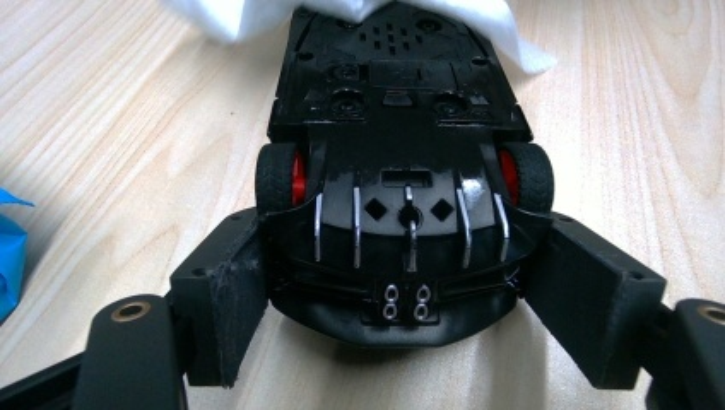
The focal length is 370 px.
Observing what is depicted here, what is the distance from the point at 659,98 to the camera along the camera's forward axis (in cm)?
13.9

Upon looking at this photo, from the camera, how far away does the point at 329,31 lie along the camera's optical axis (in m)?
0.110

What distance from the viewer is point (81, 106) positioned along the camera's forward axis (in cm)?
16.4

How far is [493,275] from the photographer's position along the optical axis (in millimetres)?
79

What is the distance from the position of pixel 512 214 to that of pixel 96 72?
19.7 centimetres

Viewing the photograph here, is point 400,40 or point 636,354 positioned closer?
point 636,354

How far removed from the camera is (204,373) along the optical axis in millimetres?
66

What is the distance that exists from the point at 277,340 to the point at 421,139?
0.070 metres

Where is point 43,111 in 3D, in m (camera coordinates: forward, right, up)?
(0.164, -0.142, 0.042)

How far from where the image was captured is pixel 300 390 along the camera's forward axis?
10.0 centimetres

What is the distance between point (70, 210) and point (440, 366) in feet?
0.459

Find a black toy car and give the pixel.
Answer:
(402, 154)

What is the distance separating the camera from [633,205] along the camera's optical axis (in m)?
0.118

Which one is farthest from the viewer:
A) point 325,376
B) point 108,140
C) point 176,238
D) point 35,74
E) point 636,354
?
point 35,74

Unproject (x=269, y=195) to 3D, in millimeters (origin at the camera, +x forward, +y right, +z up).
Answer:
(78, -20, 2)

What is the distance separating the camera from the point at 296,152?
0.273 ft

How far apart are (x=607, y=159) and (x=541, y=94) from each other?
0.117ft

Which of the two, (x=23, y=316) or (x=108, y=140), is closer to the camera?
(x=23, y=316)
